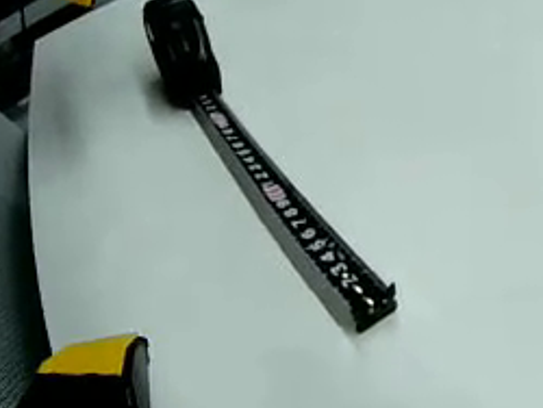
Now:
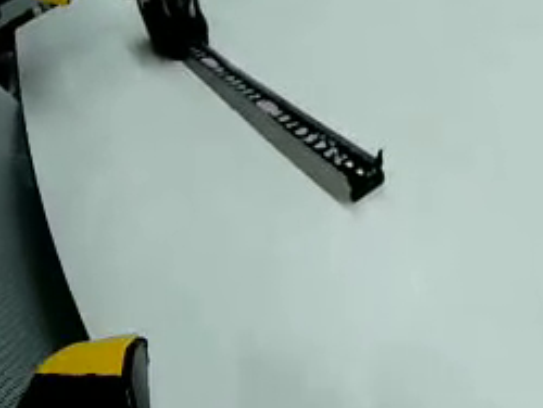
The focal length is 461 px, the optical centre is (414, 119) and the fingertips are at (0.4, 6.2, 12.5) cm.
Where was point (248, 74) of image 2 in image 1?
[257, 142]
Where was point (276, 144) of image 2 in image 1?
[278, 238]
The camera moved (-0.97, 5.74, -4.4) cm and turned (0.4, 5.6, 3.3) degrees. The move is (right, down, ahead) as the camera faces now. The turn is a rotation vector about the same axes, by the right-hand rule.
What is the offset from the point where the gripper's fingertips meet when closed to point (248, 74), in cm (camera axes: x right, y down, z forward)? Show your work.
Match in image 1: (257, 142)
Lens distortion: small
Without the rotation = (257, 142) rotated by (-0.4, -5.6, -3.3) degrees = (207, 157)
Disparity in y = 157 - 74 = 83 px
Pixels from centre = 157 - 119 = 38 px
Depth = (focal length × move down - pixels from centre × move ahead) / disparity = (461 × 5.74 - 38 × (-4.4)) / 83 = (2646.14 - (-167.2)) / 83 = 2813.34 / 83 = 33.9 cm
Right of the camera ≈ -12.8 cm
Down from the camera ≈ -3.5 cm
Offset = (right, down, depth) - fingertips = (-12.8, -3.5, 33.9) - (0.4, 6.2, 12.5) = (-13.2, -9.7, 21.4) cm
Between the fingers? no
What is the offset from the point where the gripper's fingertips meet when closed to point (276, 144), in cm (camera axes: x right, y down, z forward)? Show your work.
Match in image 1: (278, 238)
Lens distortion: small
Without the rotation = (278, 238) rotated by (-0.4, -5.6, -3.3) degrees = (235, 255)
Disparity in y = 255 - 144 = 111 px
Pixels from centre = 255 - 119 = 136 px
Depth = (focal length × move down - pixels from centre × move ahead) / disparity = (461 × 5.74 - 136 × (-4.4)) / 111 = (2646.14 - (-598.4)) / 111 = 3244.54 / 111 = 29.2 cm
Right of the camera ≈ -9.0 cm
Down from the camera ≈ 1.6 cm
Offset = (right, down, depth) - fingertips = (-9.0, 1.6, 29.2) - (0.4, 6.2, 12.5) = (-9.4, -4.6, 16.7) cm
Between the fingers? no
